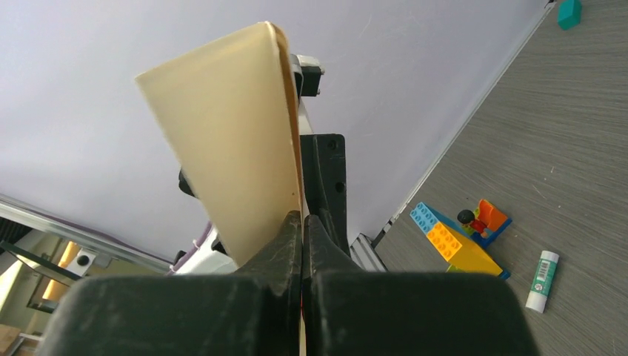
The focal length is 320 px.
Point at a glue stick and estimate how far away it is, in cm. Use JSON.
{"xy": [546, 268], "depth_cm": 42.6}
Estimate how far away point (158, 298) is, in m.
0.033
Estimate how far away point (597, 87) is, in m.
0.499
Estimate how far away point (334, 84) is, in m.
0.709
